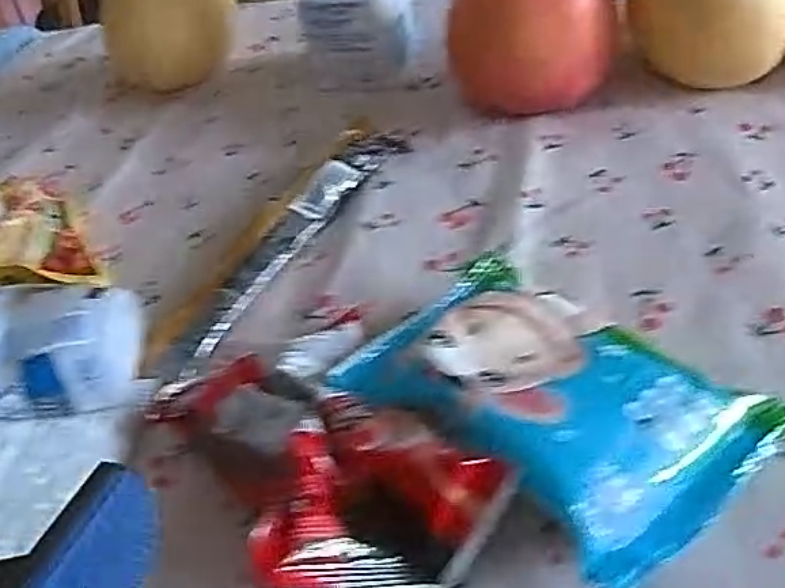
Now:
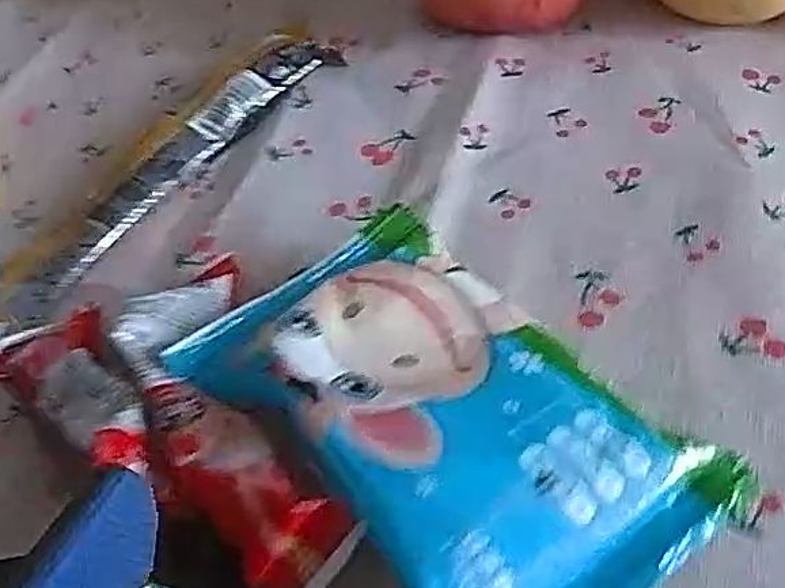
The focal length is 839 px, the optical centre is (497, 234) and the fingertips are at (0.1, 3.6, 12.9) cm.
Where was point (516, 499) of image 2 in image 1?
[629, 435]
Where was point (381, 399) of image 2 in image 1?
[513, 384]
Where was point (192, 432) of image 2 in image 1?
[367, 427]
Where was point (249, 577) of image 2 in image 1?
[429, 524]
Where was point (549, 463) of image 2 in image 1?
[646, 411]
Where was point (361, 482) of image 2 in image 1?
[512, 440]
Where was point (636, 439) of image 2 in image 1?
[706, 392]
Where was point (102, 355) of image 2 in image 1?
[270, 385]
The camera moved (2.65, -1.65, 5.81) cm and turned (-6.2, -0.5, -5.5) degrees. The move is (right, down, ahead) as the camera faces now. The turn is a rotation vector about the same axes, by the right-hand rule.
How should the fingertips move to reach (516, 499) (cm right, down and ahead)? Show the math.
Match in image 1: (629, 435)
Lens distortion: small
With the camera's turn undone = (629, 435) rotated by (6.2, 0.5, 5.5) degrees = (619, 353)
Disparity in y = 353 - 499 = -146 px
Pixels from centre = 353 - 234 = 119 px
Depth = (focal length × move down - pixels from centre × move ahead) / disparity = (839 × (-1.65) - 119 × 5.81) / (-146) = (-1384.35 - 691.39) / (-146) = -2075.74 / (-146) = 14.2 cm
Right of the camera = (x - centre x) × depth / focal length = (516 - 497) × 14.2 / 839 = 0.3 cm
Down from the camera = (y - centre y) × depth / focal length = (499 - 234) × 14.2 / 839 = 4.5 cm
Offset = (right, down, depth) - fingertips = (0.3, 4.5, 14.2) - (0.1, 3.6, 12.9) = (0.2, 0.9, 1.3) cm
Between the fingers? maybe
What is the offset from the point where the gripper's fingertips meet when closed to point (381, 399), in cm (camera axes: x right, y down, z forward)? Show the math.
Match in image 1: (513, 384)
Lens distortion: small
With the camera's turn undone = (513, 384) rotated by (6.2, 0.5, 5.5) degrees = (510, 293)
Disparity in x = 510 - 381 = 129 px
Pixels from centre = 510 - 497 = 13 px
Depth = (focal length × move right - pixels from centre × move ahead) / disparity = (839 × 2.65 - 13 × 5.81) / 129 = (2223.35 - 75.53) / 129 = 2147.82 / 129 = 16.6 cm
Right of the camera = (x - centre x) × depth / focal length = (381 - 497) × 16.6 / 839 = -2.3 cm
Down from the camera = (y - centre y) × depth / focal length = (399 - 234) × 16.6 / 839 = 3.3 cm
Offset = (right, down, depth) - fingertips = (-2.3, 3.3, 16.6) - (0.1, 3.6, 12.9) = (-2.4, -0.3, 3.7) cm
Between the fingers? no
